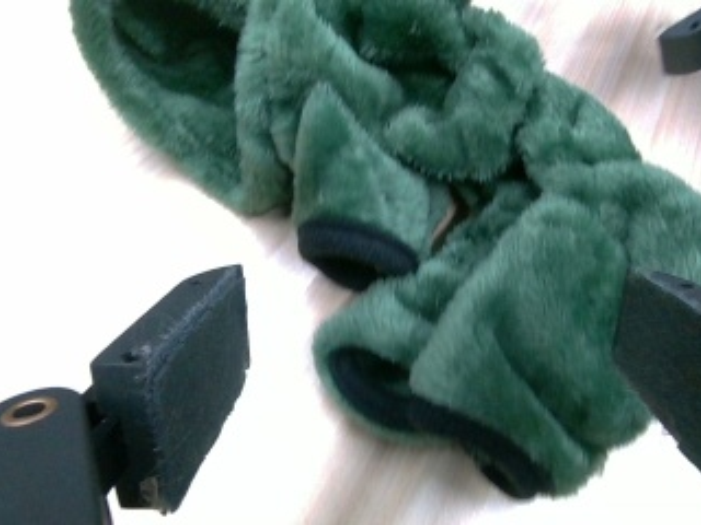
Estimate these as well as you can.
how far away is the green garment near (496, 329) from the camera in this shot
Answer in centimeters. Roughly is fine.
12 cm.

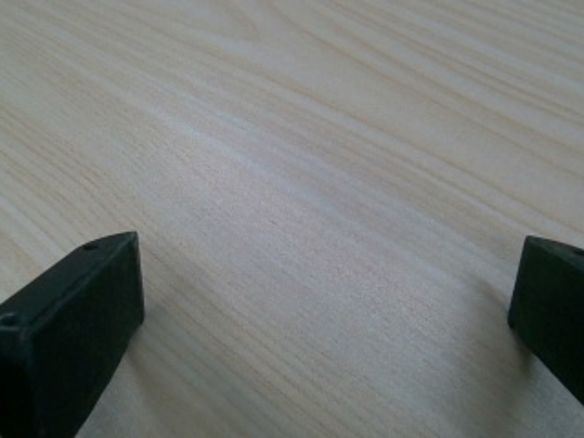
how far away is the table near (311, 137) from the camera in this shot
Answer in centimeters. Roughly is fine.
12 cm.

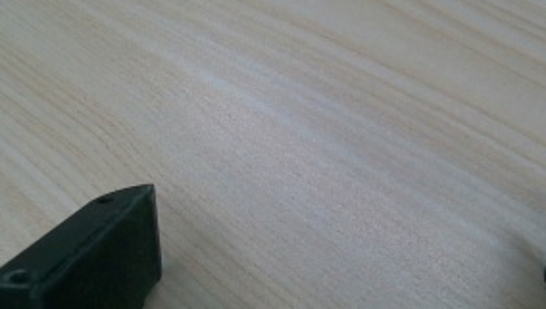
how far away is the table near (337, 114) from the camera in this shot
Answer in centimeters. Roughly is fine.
12 cm.

